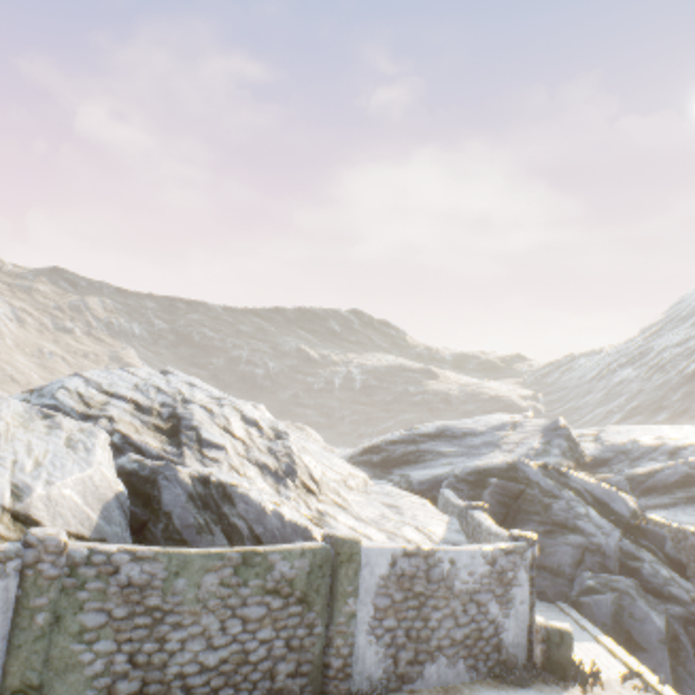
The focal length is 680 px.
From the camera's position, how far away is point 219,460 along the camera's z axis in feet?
70.3

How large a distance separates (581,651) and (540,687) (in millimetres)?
3930

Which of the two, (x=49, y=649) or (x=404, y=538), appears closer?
(x=49, y=649)

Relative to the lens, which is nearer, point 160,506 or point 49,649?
point 49,649

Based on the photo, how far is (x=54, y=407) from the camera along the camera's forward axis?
1982cm

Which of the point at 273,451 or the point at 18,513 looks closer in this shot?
the point at 18,513

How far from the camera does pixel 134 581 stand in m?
12.6

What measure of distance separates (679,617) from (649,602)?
95 centimetres

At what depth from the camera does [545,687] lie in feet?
58.6

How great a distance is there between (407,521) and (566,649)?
284 inches

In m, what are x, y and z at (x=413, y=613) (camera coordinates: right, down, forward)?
(1.35, 5.85, 16.52)

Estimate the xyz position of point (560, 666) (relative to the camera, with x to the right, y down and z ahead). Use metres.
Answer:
(5.04, 7.63, 18.48)

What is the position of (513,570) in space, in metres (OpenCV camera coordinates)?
(4.01, 5.45, 18.49)

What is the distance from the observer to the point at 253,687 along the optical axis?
46.2 feet

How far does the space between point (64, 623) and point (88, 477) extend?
388 cm

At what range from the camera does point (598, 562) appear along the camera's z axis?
26.6 m

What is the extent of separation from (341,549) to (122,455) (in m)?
7.50

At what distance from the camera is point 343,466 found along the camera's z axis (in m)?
32.7

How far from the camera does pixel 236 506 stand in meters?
17.0

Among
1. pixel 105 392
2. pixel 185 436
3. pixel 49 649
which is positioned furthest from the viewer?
pixel 105 392

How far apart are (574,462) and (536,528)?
33.0ft

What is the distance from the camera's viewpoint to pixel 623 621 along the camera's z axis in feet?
82.5

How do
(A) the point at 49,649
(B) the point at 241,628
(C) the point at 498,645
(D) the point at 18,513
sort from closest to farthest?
1. (A) the point at 49,649
2. (D) the point at 18,513
3. (B) the point at 241,628
4. (C) the point at 498,645
